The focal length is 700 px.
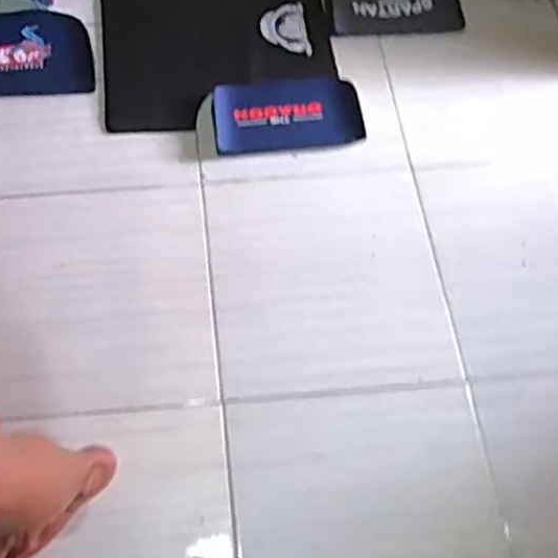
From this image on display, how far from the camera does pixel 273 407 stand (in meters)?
1.160

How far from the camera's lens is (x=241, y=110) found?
1.328 metres

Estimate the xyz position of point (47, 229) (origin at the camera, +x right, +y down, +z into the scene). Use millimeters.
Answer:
(-425, -90, 1248)

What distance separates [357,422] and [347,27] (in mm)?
791

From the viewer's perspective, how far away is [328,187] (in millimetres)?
1319

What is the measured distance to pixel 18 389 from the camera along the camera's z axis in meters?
1.130

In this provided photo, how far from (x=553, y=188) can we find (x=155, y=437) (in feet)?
2.701

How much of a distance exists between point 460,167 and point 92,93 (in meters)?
0.723

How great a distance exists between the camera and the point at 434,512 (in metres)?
1.153

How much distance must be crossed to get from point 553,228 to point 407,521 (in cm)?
55.8

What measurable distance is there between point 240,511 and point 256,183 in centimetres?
56.1

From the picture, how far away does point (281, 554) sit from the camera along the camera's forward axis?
1.134m

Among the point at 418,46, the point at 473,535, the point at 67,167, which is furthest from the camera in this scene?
the point at 418,46

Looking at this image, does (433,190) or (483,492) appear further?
(433,190)

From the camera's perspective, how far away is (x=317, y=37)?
55.45 inches

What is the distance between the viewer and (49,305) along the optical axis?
3.926 feet

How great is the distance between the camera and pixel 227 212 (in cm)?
128.0

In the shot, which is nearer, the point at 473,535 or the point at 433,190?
the point at 473,535

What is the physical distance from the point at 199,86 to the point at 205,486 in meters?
0.725

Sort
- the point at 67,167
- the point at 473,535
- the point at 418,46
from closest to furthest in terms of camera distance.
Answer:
the point at 473,535 < the point at 67,167 < the point at 418,46

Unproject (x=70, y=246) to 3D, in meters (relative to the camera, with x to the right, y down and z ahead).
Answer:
(-0.378, -0.059, 1.240)

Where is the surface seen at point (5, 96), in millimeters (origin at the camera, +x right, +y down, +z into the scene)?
(-543, -360, 1313)

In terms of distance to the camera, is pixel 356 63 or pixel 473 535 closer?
pixel 473 535
